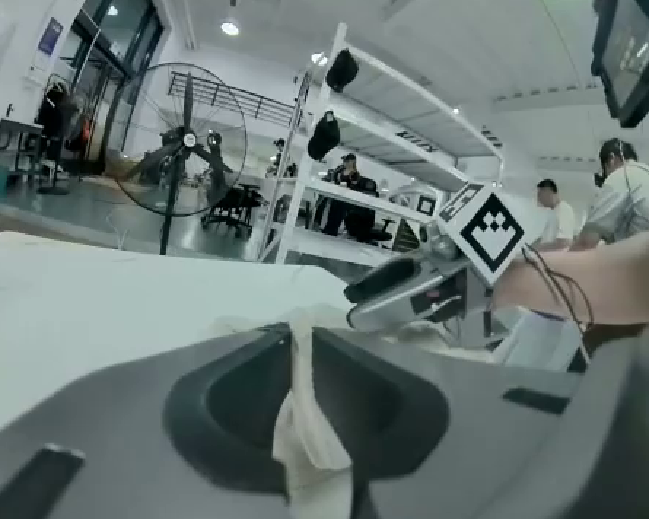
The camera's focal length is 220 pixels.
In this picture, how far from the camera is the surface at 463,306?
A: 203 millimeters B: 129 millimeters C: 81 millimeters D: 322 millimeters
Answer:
A
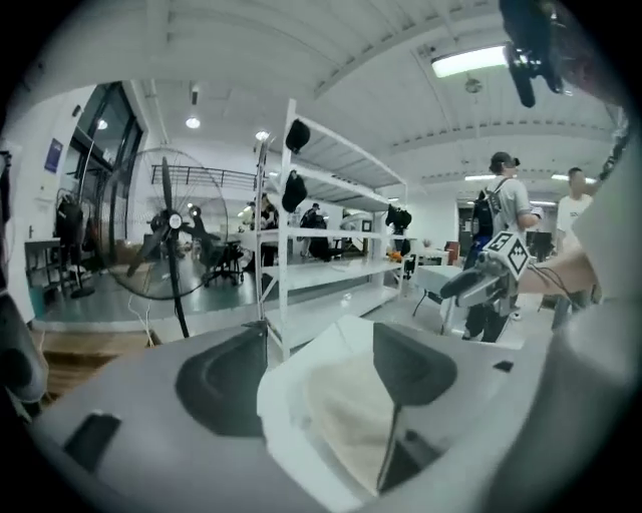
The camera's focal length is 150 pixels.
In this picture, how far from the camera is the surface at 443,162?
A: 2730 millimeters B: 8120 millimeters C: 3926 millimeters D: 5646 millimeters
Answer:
A
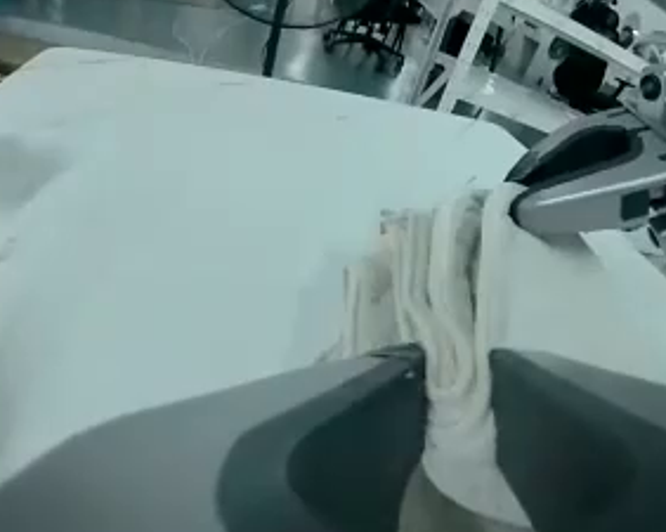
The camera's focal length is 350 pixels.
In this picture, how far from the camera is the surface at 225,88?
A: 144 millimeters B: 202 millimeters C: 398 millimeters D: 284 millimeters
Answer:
C
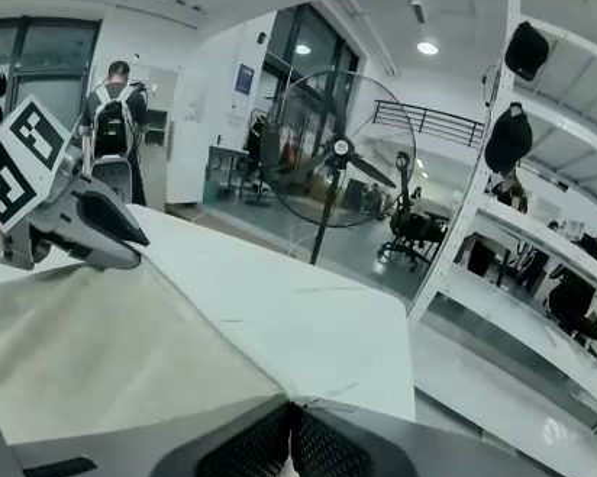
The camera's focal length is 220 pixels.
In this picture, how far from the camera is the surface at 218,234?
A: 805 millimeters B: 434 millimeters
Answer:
B
